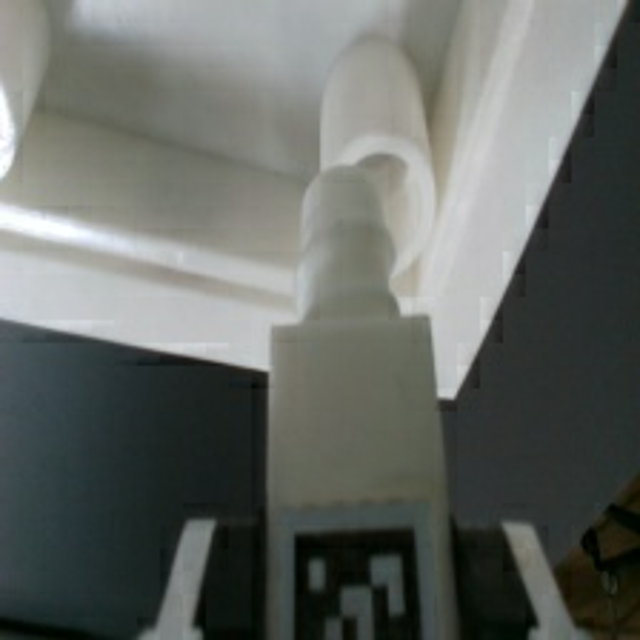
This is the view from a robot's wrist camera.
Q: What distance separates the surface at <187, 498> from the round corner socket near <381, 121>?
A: It's about 0.191 m.
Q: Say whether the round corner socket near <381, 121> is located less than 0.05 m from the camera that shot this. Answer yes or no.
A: No
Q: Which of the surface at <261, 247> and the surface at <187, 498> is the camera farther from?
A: The surface at <187, 498> is further away.
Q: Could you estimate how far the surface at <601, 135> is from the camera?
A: Roughly 0.153 m from the viewpoint.
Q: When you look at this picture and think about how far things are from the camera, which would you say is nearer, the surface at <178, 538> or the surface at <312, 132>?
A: Pretty sure it's the surface at <312, 132>.
